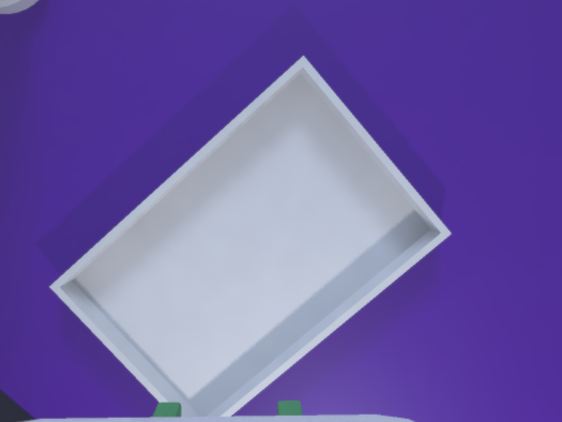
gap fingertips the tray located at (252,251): 0.303 m
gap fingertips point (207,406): 0.339 m
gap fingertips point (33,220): 0.366 m
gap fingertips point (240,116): 0.300 m
